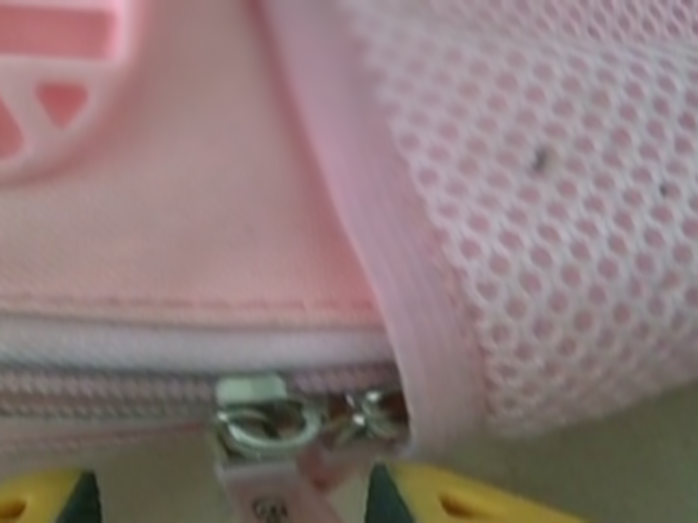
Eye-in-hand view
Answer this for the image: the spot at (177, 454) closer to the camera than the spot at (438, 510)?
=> no
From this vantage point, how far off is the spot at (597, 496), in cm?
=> 18.6 centimeters from the camera.
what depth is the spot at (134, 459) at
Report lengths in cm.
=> Its depth is about 20.6 centimeters.
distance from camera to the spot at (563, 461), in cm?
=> Around 19.0 centimeters.
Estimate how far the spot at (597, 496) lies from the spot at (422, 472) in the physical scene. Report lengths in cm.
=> Approximately 10.7 centimeters.
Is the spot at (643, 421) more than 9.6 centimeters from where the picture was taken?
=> yes
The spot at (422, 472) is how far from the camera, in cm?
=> The spot at (422, 472) sits about 9.1 centimeters away.
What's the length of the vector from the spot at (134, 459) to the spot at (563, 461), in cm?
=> About 9.9 centimeters, straight-line.
